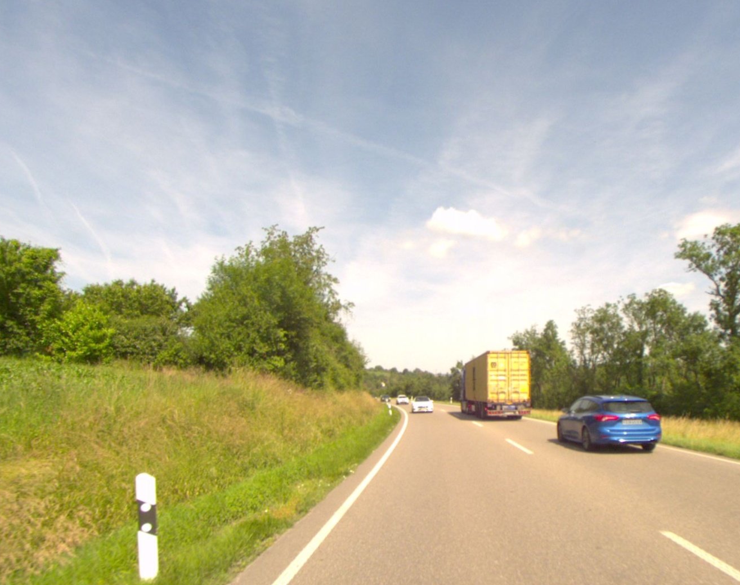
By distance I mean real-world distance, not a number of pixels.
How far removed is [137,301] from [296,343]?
62.6 feet

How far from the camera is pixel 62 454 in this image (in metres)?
8.27

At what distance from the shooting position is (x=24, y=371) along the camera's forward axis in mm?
19390

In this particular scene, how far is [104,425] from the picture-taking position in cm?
934

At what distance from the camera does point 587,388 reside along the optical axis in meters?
70.7

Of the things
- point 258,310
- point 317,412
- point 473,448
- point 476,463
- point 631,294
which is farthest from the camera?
point 631,294

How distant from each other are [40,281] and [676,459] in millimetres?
24123

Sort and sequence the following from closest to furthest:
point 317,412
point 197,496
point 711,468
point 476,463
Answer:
point 197,496
point 711,468
point 476,463
point 317,412

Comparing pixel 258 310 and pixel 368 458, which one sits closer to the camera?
pixel 368 458

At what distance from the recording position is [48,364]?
2297 cm

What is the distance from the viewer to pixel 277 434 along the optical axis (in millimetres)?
15313

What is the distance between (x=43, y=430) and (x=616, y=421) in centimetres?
1098

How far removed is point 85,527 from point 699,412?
191ft

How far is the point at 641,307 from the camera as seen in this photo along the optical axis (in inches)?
2422

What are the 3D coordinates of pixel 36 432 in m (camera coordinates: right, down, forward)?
(-5.46, 2.41, 9.12)

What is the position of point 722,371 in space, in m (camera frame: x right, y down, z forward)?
(34.69, 7.29, 45.57)

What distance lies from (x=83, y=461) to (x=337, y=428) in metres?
13.1

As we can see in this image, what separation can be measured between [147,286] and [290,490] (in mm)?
40003

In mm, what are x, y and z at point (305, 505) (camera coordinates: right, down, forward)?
(-988, 3280, 7667)

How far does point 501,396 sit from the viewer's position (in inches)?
1019

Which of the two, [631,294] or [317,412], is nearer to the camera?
[317,412]

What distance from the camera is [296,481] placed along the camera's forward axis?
10.0m

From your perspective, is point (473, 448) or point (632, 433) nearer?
point (632, 433)
